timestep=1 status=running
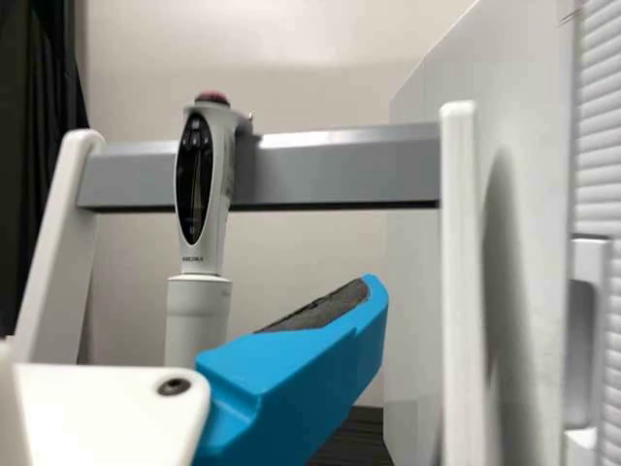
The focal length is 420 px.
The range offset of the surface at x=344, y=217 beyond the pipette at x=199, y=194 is 0.658 m.
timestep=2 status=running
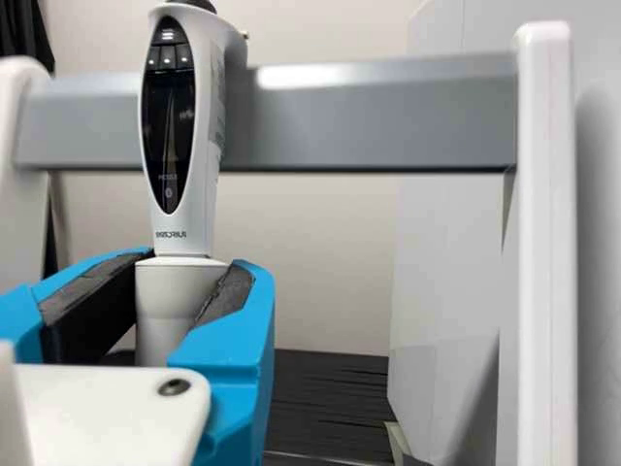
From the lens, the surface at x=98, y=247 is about 0.994 m away.
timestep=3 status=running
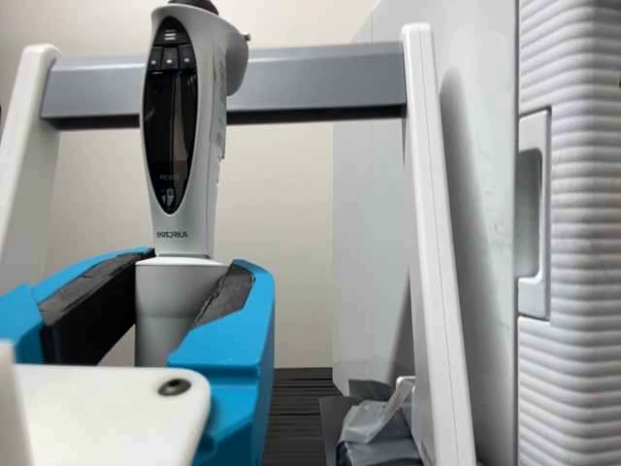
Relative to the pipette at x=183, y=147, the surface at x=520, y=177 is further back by 0.113 m.
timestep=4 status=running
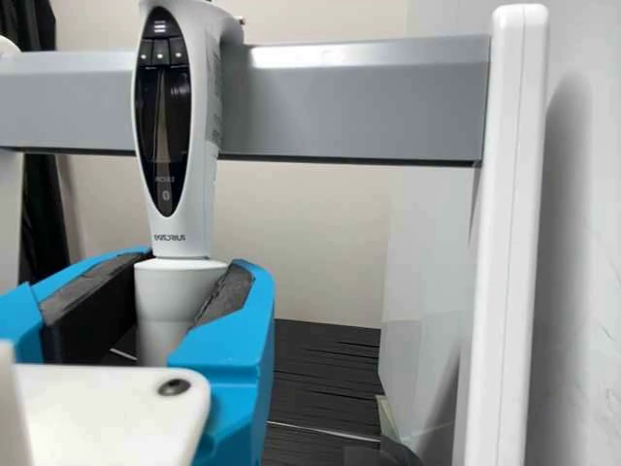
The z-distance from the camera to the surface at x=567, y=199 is 0.182 m.
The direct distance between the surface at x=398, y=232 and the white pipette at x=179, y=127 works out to 0.349 m.
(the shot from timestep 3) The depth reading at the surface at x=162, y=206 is 0.129 m.
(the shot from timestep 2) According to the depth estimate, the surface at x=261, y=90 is 0.199 m from the camera.
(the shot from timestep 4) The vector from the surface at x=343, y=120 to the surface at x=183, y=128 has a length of 0.075 m.
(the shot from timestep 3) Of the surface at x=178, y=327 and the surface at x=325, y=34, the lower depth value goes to the surface at x=178, y=327.
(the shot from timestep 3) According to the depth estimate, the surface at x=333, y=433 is 0.335 m from the camera.
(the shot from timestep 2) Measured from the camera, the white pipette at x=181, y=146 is 0.127 m away.
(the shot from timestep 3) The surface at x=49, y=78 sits 0.299 m from the camera.
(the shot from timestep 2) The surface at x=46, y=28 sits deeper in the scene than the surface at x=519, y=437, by 0.786 m.
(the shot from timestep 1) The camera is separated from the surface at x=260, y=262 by 0.961 m.
